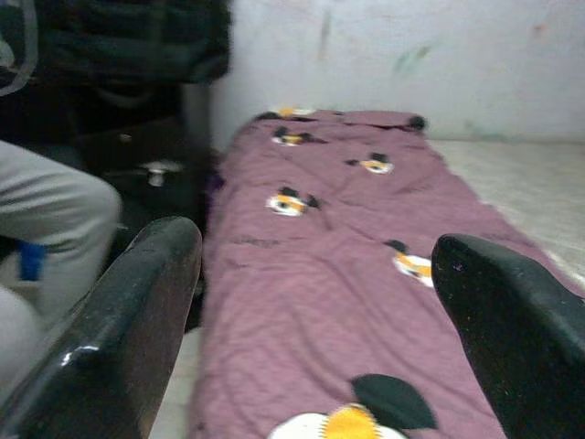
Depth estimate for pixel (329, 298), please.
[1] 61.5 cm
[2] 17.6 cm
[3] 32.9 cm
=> 1
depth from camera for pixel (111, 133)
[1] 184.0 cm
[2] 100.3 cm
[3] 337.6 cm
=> 2
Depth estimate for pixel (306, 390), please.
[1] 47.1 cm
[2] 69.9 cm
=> 1
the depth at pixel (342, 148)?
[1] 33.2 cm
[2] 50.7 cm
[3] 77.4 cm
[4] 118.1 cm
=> 4
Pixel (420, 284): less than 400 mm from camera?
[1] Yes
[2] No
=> 2
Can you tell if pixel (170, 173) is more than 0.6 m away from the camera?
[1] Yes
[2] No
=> 1
